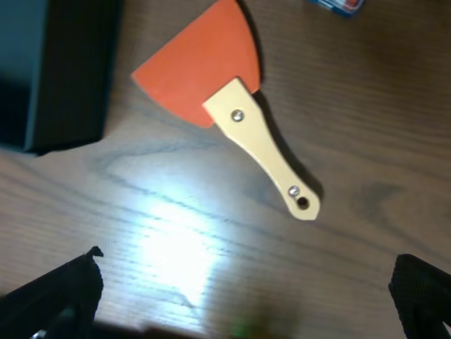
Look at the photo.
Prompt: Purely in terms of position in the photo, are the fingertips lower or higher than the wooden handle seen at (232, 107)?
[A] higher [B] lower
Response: B

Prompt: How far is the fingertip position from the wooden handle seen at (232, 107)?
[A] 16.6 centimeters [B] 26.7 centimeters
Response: A

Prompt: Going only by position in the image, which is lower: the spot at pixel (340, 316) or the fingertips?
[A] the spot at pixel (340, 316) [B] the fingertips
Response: A

